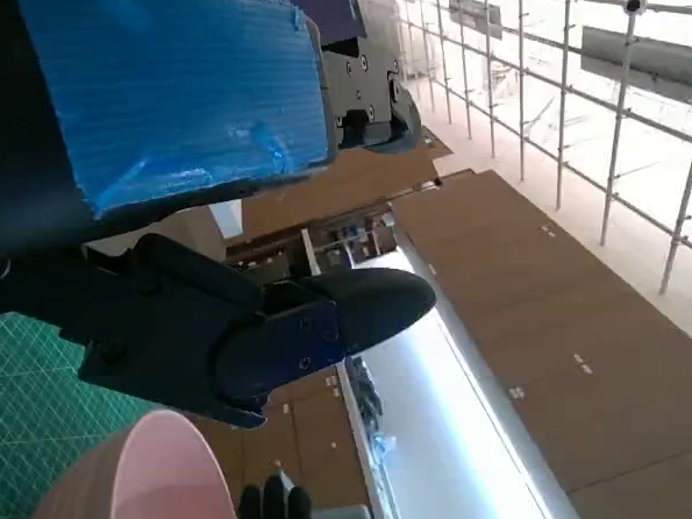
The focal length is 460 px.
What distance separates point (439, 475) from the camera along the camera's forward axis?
2.223 metres

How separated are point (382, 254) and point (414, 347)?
81.3cm

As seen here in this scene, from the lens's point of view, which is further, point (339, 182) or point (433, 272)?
point (339, 182)

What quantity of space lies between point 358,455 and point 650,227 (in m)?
2.312

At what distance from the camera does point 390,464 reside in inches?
91.07

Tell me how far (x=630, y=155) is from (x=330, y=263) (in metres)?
2.109

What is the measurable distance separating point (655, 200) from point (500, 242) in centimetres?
95.1

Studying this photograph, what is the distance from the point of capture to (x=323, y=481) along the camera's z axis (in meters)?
1.978

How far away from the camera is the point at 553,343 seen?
2.228 m

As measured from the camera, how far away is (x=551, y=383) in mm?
2065

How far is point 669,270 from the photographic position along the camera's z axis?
270.2 centimetres

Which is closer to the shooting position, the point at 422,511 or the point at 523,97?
the point at 422,511

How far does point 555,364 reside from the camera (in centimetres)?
213.1

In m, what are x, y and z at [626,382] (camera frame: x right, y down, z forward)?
(1.223, 0.536, 1.980)

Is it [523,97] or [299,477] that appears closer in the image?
[299,477]

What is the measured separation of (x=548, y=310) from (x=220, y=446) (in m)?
1.813

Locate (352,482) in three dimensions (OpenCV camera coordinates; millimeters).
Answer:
(30, 965, 1952)

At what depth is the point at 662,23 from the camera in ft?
7.882

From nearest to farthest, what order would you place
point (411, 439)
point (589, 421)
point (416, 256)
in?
point (589, 421), point (411, 439), point (416, 256)

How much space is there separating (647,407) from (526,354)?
52.6cm

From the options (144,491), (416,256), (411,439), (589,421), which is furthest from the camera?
(416,256)

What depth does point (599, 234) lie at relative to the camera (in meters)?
3.123

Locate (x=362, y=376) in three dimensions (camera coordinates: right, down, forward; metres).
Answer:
(0.095, 0.694, 2.701)
